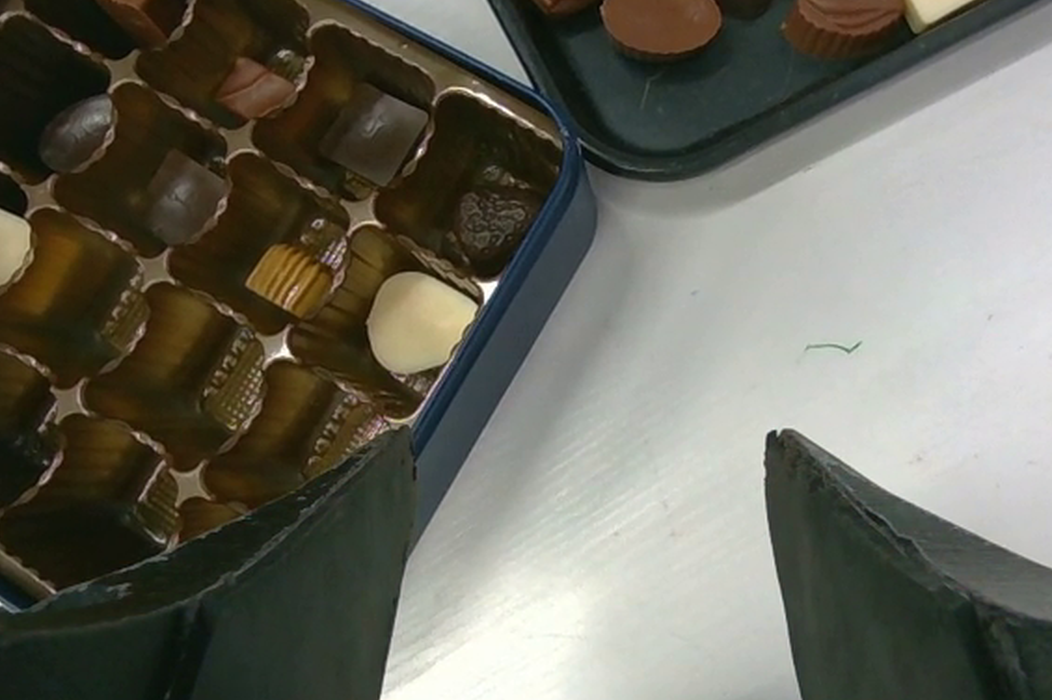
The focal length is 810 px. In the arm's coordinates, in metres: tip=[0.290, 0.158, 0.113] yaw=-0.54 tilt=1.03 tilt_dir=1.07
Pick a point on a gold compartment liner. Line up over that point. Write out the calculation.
Gold compartment liner: at (125, 390)
Spot straight below the gripper: (612, 454)
Offset right in the image ≈ -0.139 m
Offset up in the image ≈ 0.018 m
Image right, in the arm's axes = (cos(yaw), sin(yaw)) = (cos(-0.54), sin(-0.54)) = (0.858, -0.514)
Image up, in the arm's axes = (-sin(yaw), cos(yaw)) = (0.514, 0.858)
Move = offset right · image right + offset up · image up = -0.139 · (0.858, -0.514) + 0.018 · (0.514, 0.858) = (-0.110, 0.087) m
Goal = tip + move = (0.290, 0.158) + (-0.110, 0.087) = (0.180, 0.245) m
Length of the move = √((-0.110)² + 0.087²) = 0.140 m
Lined up to begin with (within 0.02 m)? 0.140 ≥ 0.02, so no
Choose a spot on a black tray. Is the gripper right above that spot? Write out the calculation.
Black tray: at (673, 118)
Spot straight below the gripper: (612, 454)
Offset right in the image ≈ 0.021 m
Offset up in the image ≈ 0.109 m
Image right, in the arm's axes = (cos(yaw), sin(yaw)) = (cos(-0.54), sin(-0.54)) = (0.858, -0.514)
Image up, in the arm's axes = (-sin(yaw), cos(yaw)) = (0.514, 0.858)
Move = offset right · image right + offset up · image up = 0.021 · (0.858, -0.514) + 0.109 · (0.514, 0.858) = (0.074, 0.083) m
Goal = tip + move = (0.290, 0.158) + (0.074, 0.083) = (0.364, 0.241) m
Length of the move = √(0.074² + 0.083²) = 0.111 m
Lined up (within 0.02 m)? 0.111 ≥ 0.02, so no
